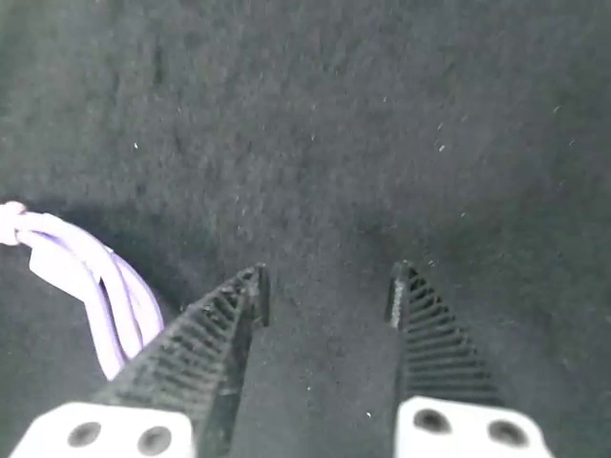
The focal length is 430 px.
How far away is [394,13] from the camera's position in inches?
6.90

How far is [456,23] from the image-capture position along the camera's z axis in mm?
176

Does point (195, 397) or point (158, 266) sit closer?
point (195, 397)

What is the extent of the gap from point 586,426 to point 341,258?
5.45 inches

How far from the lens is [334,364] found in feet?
0.625

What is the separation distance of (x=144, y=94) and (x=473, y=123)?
137 millimetres

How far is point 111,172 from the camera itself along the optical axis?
180 millimetres

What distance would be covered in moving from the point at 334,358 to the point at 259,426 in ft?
0.149

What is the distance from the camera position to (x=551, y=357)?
0.636ft

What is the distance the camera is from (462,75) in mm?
180

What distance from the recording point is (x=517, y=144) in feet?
0.601

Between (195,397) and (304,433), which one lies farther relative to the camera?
(304,433)

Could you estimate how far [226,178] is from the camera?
18.2 centimetres

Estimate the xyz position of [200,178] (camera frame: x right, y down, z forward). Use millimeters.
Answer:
(-47, -21, 181)

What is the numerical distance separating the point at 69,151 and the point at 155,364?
123 mm

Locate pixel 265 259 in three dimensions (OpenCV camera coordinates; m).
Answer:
(-0.021, 0.013, 0.185)
